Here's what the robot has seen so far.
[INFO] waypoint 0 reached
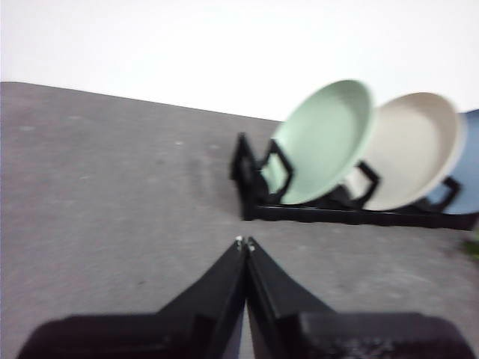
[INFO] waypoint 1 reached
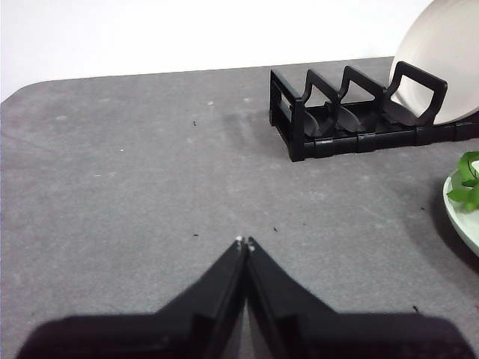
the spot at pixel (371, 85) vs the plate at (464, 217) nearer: the plate at (464, 217)
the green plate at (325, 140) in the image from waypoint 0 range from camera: 490 mm
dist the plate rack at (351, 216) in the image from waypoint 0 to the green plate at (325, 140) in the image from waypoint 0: 118 mm
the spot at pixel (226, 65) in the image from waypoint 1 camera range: 741 mm
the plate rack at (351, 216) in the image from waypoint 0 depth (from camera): 499 mm
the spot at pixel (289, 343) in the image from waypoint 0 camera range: 62 mm
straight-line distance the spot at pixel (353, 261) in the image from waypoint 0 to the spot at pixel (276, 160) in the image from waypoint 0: 188 mm
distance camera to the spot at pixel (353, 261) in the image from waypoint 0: 430 mm
